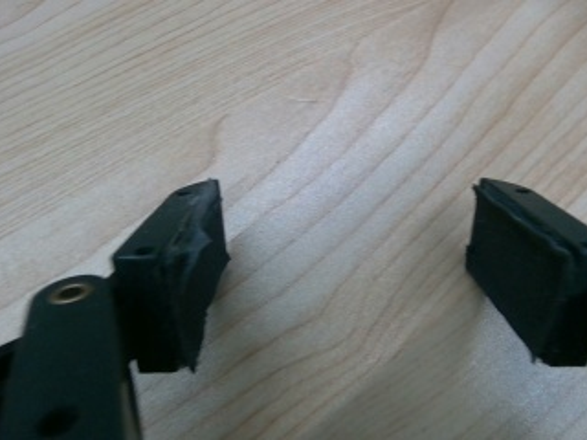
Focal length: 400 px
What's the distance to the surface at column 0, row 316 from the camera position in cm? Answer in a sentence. The photo places the surface at column 0, row 316 at a depth of 10.6 centimetres.
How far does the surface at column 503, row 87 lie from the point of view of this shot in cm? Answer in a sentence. The surface at column 503, row 87 has a depth from the camera of 13.1 centimetres.
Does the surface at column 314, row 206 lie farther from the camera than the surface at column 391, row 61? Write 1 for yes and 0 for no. 0
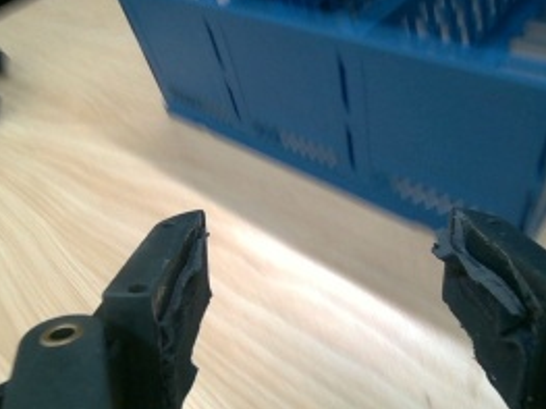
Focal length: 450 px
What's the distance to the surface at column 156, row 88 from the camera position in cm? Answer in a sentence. The photo places the surface at column 156, row 88 at a depth of 34.9 centimetres.
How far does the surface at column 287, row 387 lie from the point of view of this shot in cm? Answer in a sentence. The surface at column 287, row 387 has a depth from the camera of 17.9 centimetres.
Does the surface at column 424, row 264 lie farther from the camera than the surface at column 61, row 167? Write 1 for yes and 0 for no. 0
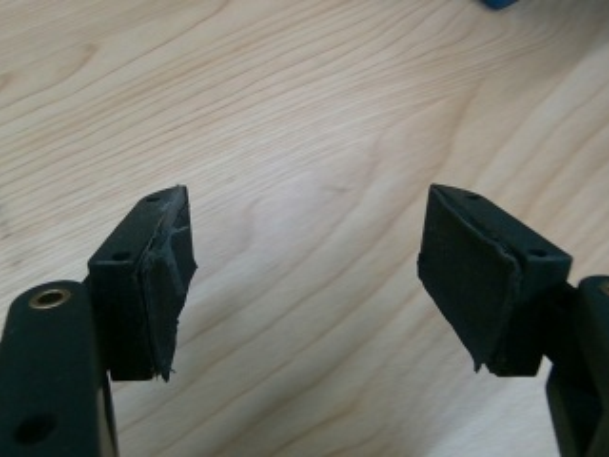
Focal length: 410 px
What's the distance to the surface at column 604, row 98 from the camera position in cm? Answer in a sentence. The photo places the surface at column 604, row 98 at a depth of 18.0 centimetres.
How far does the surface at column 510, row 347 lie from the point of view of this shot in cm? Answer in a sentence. The surface at column 510, row 347 has a depth from the camera of 7.7 centimetres.
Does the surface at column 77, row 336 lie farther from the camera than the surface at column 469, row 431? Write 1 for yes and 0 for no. 0
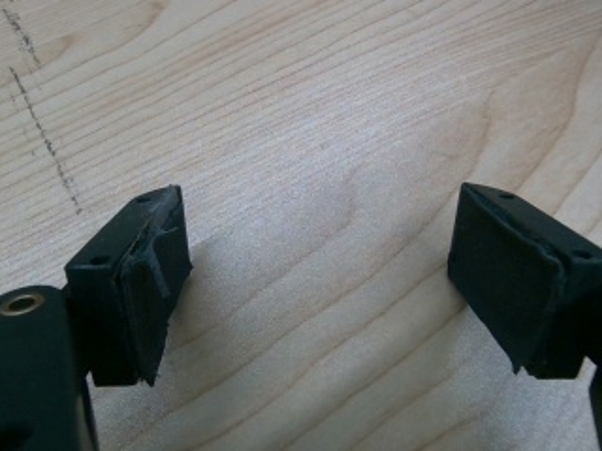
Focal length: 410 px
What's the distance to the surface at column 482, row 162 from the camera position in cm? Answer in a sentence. The photo places the surface at column 482, row 162 at a depth of 12.2 centimetres.
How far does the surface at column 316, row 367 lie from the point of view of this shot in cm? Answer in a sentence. The surface at column 316, row 367 has a depth from the camera of 9.5 centimetres.
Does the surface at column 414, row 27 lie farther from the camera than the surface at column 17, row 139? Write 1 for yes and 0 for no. 1
